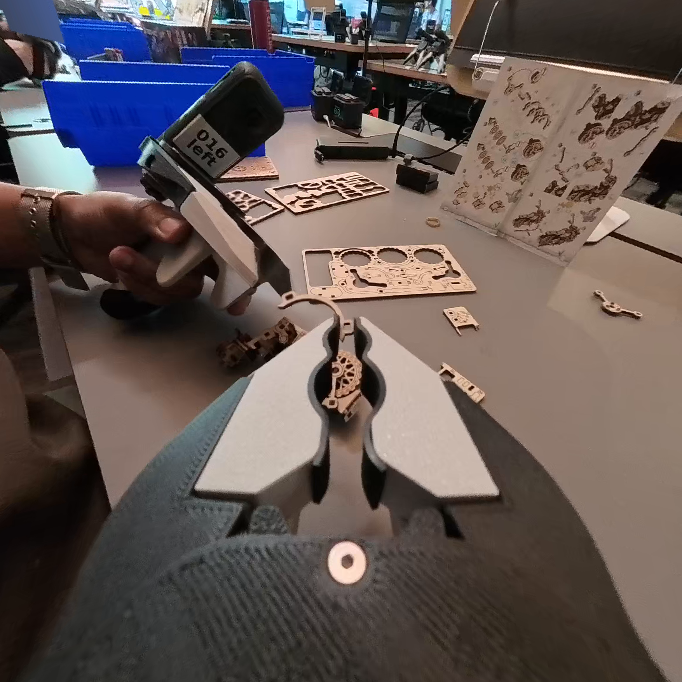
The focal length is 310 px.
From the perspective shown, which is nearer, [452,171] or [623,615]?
[623,615]

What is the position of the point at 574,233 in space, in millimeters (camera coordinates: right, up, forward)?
(256, 117, 337)

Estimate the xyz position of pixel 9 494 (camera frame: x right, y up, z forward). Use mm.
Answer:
(-149, -70, 144)

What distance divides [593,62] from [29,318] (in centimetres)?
182.1

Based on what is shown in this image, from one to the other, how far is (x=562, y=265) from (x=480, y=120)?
19.5 cm

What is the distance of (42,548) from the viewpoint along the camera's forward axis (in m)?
0.14

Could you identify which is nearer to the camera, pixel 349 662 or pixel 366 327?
pixel 349 662

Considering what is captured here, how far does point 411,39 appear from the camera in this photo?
2514 millimetres

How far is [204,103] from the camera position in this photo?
0.23 meters

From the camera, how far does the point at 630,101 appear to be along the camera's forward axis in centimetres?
28.9

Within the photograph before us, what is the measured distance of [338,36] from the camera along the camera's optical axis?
216.0 centimetres

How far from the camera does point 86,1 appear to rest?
5.831 feet

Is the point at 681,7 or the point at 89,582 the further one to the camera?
the point at 681,7

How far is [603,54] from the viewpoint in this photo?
1.010ft

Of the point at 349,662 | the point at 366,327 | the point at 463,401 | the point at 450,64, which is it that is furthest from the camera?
the point at 450,64

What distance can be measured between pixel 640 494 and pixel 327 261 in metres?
0.30

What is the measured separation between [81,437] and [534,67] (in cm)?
51.7

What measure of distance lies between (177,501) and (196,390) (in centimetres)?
16.7

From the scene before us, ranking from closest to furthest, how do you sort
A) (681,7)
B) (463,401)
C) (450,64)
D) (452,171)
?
1. (463,401)
2. (681,7)
3. (450,64)
4. (452,171)

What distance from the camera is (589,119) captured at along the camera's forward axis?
313 millimetres

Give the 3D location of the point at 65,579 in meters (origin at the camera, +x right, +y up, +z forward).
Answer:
(-0.125, -0.109, 0.144)

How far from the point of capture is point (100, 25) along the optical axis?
1.19m
